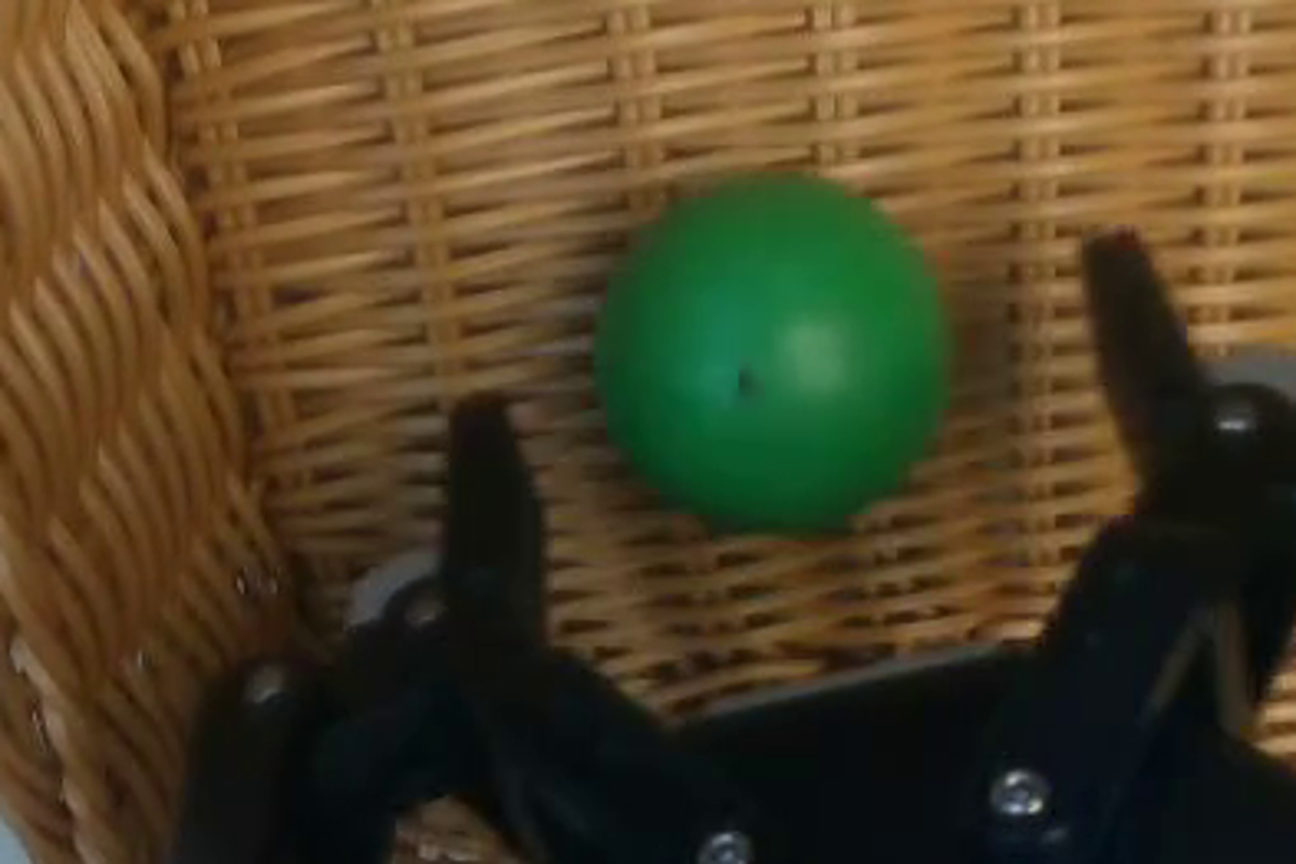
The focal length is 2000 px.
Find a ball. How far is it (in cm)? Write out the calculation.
Pixel: (773, 351)
Edge pixels: (771, 176), (771, 532)
Apparent size = 532 - 176 = 356 px
Physical size ≈ 4.6 cm
Distance from the camera = focal length · physical size / apparent size = 2000 · 4.6 / 356 = 25.8 cm
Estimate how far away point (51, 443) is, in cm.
24.3
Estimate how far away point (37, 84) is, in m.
0.24
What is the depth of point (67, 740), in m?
0.25
